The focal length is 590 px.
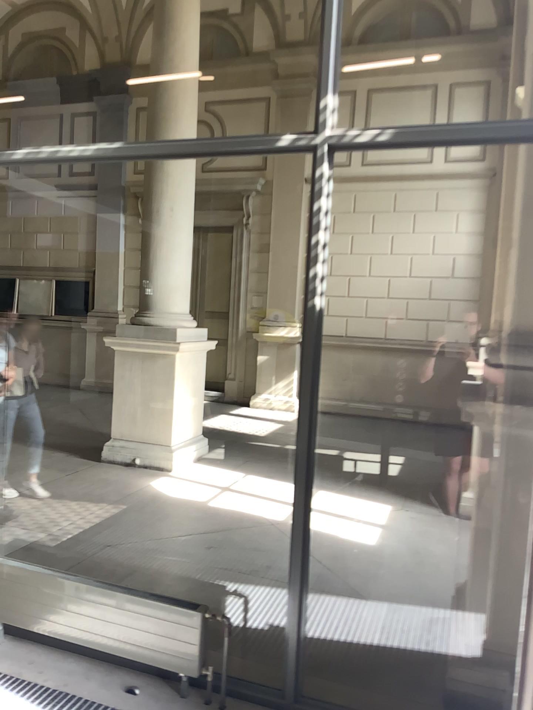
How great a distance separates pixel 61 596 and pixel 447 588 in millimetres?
2313

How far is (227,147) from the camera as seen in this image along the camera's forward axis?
2590 millimetres

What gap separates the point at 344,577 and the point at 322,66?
293 centimetres

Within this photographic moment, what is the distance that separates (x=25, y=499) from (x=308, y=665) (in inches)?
117

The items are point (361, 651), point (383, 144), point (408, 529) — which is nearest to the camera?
point (383, 144)

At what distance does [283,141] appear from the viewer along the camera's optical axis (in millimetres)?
2432

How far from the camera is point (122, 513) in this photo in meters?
4.61

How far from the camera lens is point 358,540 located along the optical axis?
14.1ft

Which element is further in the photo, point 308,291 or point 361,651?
point 361,651

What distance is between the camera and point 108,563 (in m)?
3.69

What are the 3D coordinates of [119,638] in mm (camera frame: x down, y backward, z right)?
(1268, -2553, -637)

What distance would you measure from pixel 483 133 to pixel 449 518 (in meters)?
3.58

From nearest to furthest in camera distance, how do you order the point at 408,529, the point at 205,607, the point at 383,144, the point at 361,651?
the point at 383,144 < the point at 361,651 < the point at 205,607 < the point at 408,529

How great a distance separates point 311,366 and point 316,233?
53 cm

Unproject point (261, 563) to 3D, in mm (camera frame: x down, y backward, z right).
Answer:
(1415, -3836, -29)

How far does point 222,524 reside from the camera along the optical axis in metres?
4.49

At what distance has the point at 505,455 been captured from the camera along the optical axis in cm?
242

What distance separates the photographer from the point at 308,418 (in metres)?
2.33

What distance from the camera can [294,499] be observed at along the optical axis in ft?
7.77

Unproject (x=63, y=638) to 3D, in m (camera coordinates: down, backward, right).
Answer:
(1.33, -2.68, -0.92)

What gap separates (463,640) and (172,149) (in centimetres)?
252

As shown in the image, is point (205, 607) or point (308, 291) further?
point (205, 607)
